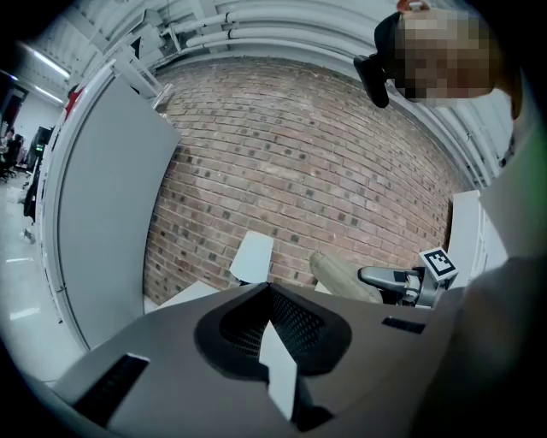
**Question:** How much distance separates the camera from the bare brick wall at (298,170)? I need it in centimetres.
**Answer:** roughly 63.9cm

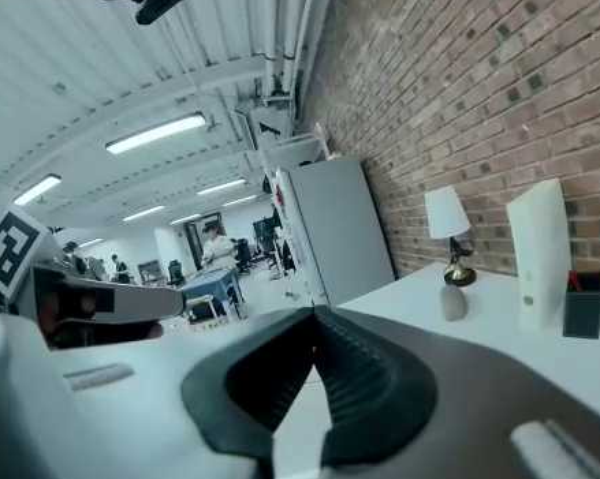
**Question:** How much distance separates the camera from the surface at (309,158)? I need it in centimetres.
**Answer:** roughly 237.6cm

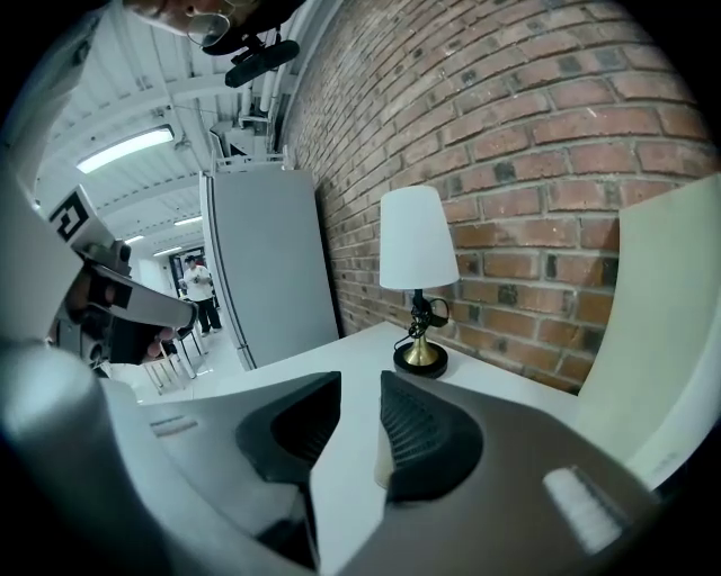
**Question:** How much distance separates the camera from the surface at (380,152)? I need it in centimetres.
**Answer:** roughly 46.3cm

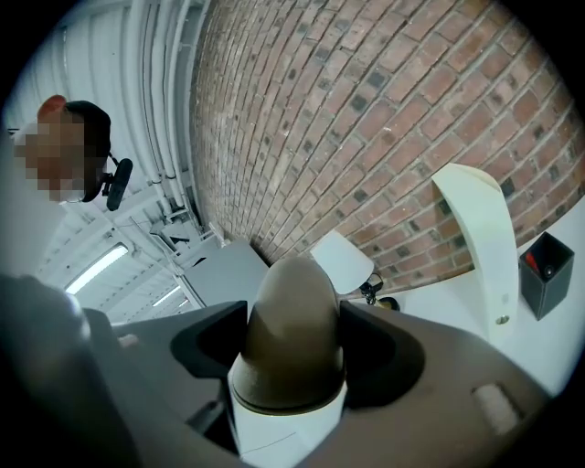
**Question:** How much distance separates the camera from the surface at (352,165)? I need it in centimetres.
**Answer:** roughly 37.2cm

